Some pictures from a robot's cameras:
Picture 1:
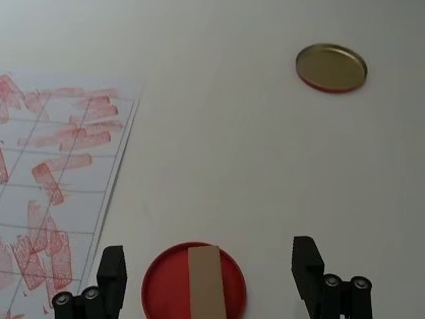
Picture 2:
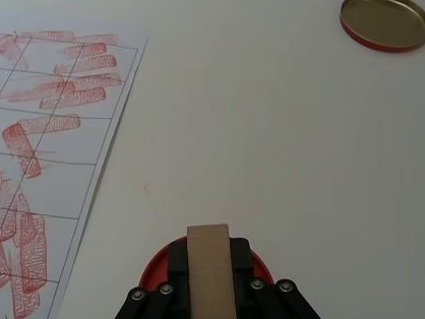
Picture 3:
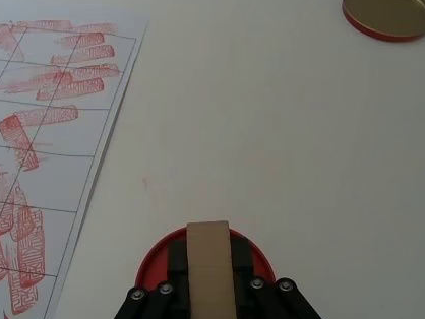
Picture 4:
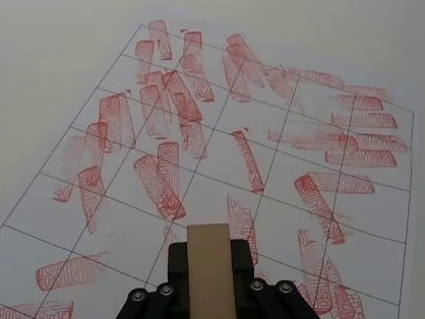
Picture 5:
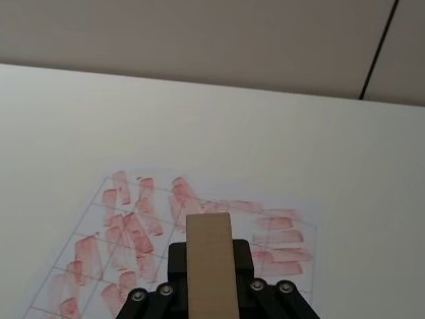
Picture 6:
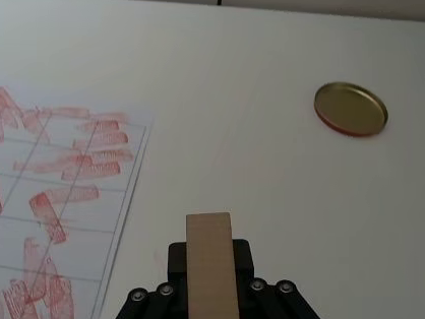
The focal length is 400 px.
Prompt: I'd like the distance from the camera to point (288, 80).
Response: 37.8 cm.

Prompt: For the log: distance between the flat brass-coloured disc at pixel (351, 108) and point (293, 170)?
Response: 9.4 cm.

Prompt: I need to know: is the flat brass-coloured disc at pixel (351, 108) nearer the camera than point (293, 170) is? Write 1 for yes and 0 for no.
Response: 0

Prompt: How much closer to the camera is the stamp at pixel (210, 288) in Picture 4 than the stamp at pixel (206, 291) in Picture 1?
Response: 6.1 cm.

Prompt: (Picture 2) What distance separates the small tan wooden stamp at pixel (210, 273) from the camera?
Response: 15.6 cm.

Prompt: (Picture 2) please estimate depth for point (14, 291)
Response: 18.3 cm.

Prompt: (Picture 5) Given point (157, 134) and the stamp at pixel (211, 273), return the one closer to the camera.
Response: The stamp at pixel (211, 273).

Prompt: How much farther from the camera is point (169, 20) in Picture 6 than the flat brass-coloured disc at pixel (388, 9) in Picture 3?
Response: 12.6 cm.

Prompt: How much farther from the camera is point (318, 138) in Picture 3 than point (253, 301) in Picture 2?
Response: 8.3 cm.

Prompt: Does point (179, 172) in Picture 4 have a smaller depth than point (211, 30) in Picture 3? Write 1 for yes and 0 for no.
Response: 1

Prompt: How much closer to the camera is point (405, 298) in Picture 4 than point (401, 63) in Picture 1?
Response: 18.3 cm.

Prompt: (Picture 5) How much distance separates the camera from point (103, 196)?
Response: 35.4 cm.

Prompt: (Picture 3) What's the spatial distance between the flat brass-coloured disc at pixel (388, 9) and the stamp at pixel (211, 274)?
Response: 24.0 cm.

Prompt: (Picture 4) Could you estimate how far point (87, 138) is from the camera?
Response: 22.5 cm.

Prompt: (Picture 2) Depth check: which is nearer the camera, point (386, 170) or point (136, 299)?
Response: Point (136, 299).

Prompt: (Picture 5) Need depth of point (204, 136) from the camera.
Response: 41.7 cm.

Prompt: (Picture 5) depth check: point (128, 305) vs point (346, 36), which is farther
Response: Point (346, 36).

